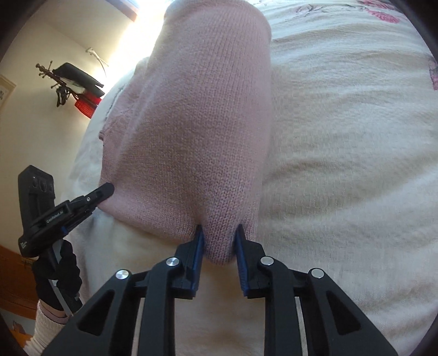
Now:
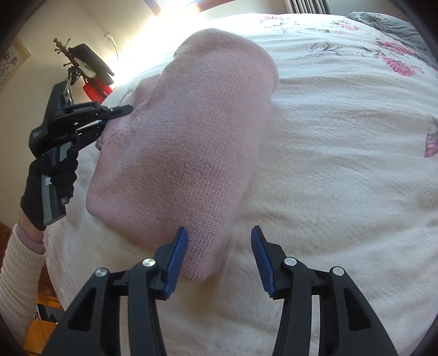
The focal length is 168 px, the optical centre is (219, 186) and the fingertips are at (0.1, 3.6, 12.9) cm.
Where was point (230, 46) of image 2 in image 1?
[213, 4]
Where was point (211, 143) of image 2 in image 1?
[219, 92]
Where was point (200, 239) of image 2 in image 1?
[225, 212]
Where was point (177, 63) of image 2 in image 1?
[160, 36]
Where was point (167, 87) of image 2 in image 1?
[156, 60]
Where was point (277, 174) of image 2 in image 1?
[297, 121]
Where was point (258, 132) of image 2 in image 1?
[267, 79]
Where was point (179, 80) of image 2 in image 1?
[167, 48]
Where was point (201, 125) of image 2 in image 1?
[202, 76]
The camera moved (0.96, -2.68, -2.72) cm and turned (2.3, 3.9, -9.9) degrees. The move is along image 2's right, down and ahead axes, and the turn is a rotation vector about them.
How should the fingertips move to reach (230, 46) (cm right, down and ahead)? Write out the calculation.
Match in image 1: (213, 4)
Lens distortion: too large to triangulate
Depth by eye ~ 14.0 cm
Right of the camera ~ 1.3 cm
Down from the camera ~ -15.7 cm
Offset = (right, down, depth) - fingertips = (1.3, -15.7, 14.0) - (0.1, 3.6, 12.9) = (1.2, -19.3, 1.1) cm
If I closed now, would that point be between the fingertips? no
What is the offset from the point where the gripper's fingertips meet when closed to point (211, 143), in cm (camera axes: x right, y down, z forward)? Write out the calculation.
Match in image 1: (219, 92)
Lens distortion: too large to triangulate
Depth by eye ~ 13.2 cm
Right of the camera = (x - centre x) * depth / focal length = (211 - 219) * 13.2 / 168 = -0.6 cm
Down from the camera = (y - centre y) * depth / focal length = (143 - 186) * 13.2 / 168 = -3.4 cm
Offset = (right, down, depth) - fingertips = (-0.6, -3.4, 13.2) - (0.1, 3.6, 12.9) = (-0.7, -7.0, 0.3) cm
If I closed now, would that point be between the fingertips? no
